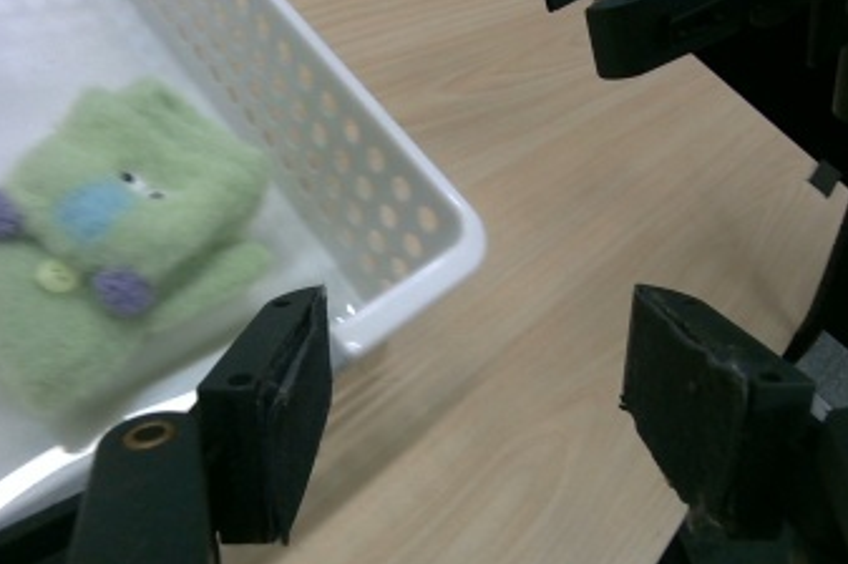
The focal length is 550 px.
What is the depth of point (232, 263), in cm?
20.0
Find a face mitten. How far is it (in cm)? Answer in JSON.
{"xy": [109, 250], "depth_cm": 17.3}
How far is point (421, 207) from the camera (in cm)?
19.0
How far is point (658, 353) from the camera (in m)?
0.087
